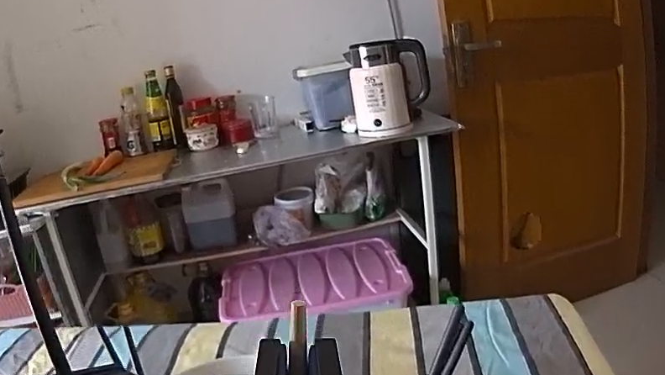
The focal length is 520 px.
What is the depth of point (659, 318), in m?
1.445
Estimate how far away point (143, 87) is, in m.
1.595
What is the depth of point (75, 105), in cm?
159.1
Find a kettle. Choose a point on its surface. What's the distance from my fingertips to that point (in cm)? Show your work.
Where the fingertips would meet: at (295, 368), depth: about 12.9 cm
Kettle: at (380, 99), depth: about 125.4 cm
Ahead = object depth - fingertip depth = 125.4 - 12.9 = 112.5 cm
Right of the fingertips: about 22.3 cm
Down from the fingertips: about -35.0 cm
Distance = sqrt(ahead^2 + right^2 + down^2) = sqrt(112.5^2 + 22.3^2 + (-35.0)^2) = 119.9 cm
